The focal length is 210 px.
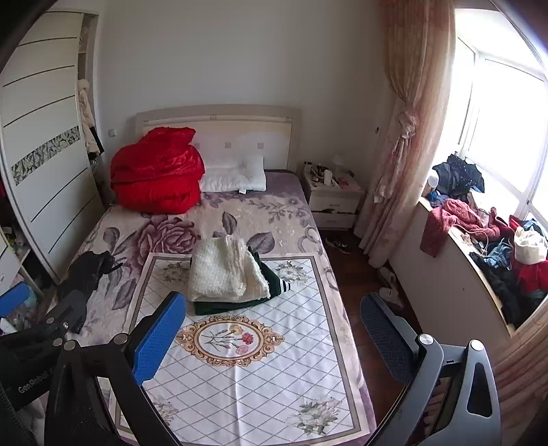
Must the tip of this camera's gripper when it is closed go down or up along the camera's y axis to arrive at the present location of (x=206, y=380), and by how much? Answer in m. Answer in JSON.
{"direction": "down", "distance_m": 0.529}

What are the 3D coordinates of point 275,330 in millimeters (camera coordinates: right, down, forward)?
(9, 422, 848)

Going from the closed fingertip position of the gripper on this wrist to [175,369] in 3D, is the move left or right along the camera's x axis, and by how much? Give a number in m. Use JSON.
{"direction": "left", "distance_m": 0.390}

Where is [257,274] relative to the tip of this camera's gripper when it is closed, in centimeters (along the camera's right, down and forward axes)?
(-7.6, 15.5, 82.2)

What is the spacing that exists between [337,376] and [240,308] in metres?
0.530

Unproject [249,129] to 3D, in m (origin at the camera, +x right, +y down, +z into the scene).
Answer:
(-0.203, -0.874, 1.642)

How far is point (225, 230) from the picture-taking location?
133.9 centimetres

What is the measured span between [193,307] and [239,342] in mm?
277

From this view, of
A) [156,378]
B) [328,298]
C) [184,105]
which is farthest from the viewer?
[184,105]

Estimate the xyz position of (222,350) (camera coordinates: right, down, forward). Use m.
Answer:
(-0.209, 0.481, 0.748)

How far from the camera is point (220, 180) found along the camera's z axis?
1659 mm

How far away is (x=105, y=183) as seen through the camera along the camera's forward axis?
66.29 inches

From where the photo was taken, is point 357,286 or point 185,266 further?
point 357,286

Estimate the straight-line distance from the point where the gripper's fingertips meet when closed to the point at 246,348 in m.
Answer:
0.783

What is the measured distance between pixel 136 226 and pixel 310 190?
4.773 feet

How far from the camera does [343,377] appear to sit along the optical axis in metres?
0.689

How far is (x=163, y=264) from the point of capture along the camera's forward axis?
1085 mm

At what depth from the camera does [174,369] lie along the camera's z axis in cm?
64.2

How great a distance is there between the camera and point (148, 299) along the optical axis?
89.7 cm

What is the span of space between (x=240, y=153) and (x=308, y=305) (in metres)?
1.395

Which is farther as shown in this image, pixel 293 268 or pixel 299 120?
pixel 299 120

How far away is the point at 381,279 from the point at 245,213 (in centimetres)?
125.8

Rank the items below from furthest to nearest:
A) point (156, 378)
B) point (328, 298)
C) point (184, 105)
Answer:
point (184, 105) → point (328, 298) → point (156, 378)

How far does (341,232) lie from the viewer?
2.093 metres

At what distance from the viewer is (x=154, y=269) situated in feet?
3.441

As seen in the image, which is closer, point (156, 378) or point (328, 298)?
point (156, 378)

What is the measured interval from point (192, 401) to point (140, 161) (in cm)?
148.3
